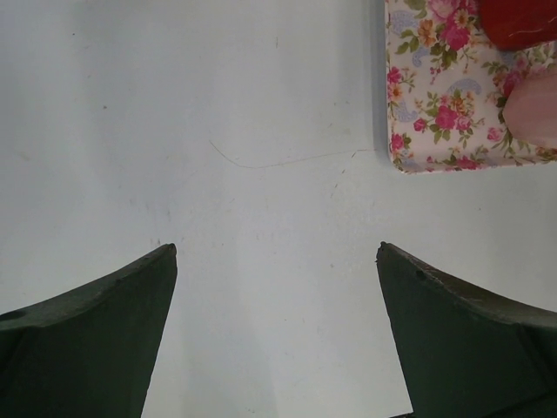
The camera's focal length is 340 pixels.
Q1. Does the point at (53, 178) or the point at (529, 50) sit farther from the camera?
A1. The point at (529, 50).

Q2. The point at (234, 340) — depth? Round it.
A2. Roughly 0.34 m.

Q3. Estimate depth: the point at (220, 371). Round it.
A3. Roughly 0.34 m.

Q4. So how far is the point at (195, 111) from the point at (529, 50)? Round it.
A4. Roughly 0.35 m.

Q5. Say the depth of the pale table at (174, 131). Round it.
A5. Roughly 0.30 m.

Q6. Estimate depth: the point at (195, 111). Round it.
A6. Roughly 0.30 m.

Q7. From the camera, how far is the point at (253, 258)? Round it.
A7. Roughly 0.33 m.

